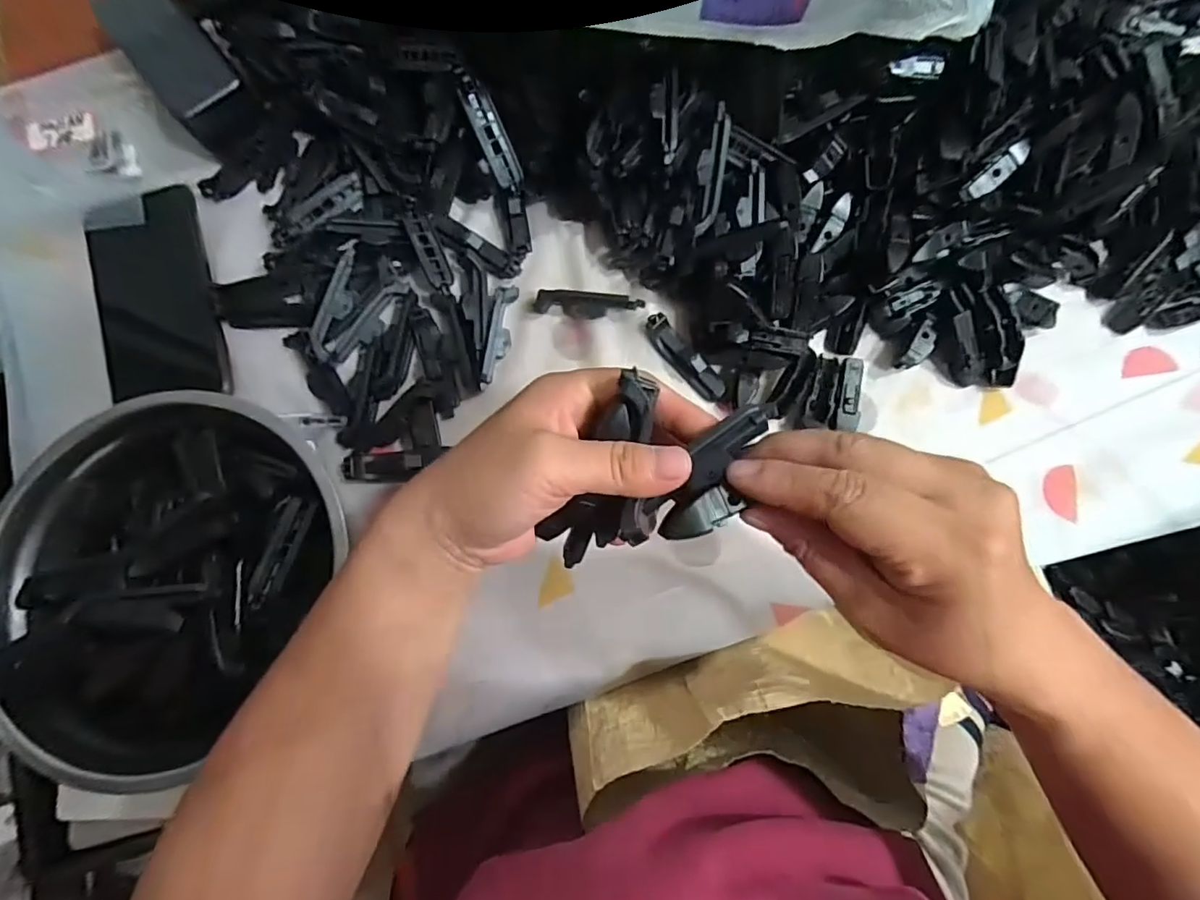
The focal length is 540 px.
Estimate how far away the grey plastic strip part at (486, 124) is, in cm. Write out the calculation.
Edge pixels: (463, 71), (515, 191)
Actual span ≈ 8.8 cm
Span in pixels = √((515 − 463)² + (191 − 71)²) = 131 px
Distance from the camera = focal length × actual span ÷ span in pixels = 540 × 8.8 ÷ 131 = 36.3 cm
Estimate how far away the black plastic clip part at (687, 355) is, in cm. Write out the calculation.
Edge pixels: (647, 318), (722, 400)
Actual span ≈ 7.6 cm
Span in pixels = √((722 − 647)² + (400 − 318)²) = 111 px
Distance from the camera = focal length × actual span ÷ span in pixels = 540 × 7.6 ÷ 111 = 37.0 cm
